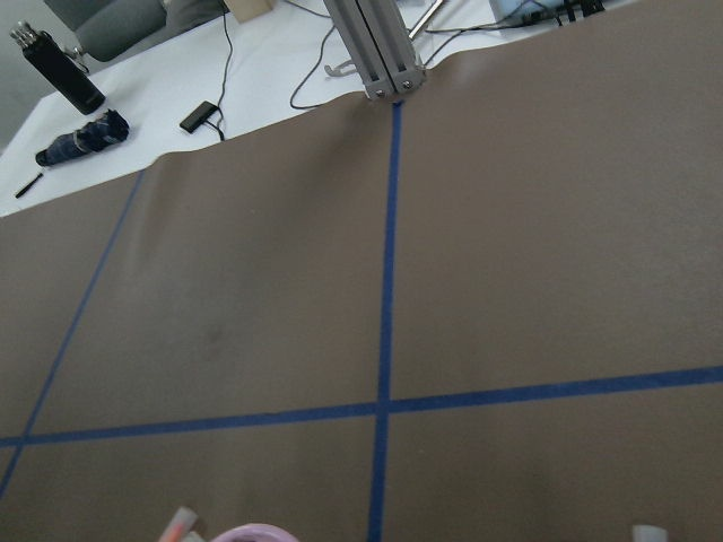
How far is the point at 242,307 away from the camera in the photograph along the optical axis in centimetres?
43.8

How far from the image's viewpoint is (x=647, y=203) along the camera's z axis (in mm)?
327

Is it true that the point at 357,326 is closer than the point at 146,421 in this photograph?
Yes

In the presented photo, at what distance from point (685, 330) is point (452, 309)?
141 millimetres

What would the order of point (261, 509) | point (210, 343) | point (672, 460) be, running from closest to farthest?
point (672, 460), point (261, 509), point (210, 343)

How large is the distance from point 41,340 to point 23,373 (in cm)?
4.0

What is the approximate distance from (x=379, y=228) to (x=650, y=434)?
0.223 m

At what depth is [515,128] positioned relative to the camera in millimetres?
371

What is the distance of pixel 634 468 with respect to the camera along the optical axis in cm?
30.8

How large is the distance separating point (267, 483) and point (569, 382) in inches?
9.30

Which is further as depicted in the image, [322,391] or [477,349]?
[322,391]

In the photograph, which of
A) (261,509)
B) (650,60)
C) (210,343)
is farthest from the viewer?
(210,343)

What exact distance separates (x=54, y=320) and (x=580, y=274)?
49.2 cm

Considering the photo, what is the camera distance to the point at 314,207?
428 millimetres

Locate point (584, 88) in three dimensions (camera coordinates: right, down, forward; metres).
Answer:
(0.152, -0.124, 0.356)

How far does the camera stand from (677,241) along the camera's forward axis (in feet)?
1.039

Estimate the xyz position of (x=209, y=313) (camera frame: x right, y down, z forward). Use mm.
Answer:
(-132, 38, 451)

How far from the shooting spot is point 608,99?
13.70 inches

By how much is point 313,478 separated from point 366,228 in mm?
192

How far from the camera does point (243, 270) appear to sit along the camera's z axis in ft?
1.460

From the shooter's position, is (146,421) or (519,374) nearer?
(519,374)

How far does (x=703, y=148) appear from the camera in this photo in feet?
1.046

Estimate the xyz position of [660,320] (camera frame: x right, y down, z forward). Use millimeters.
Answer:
(180, 31, 314)
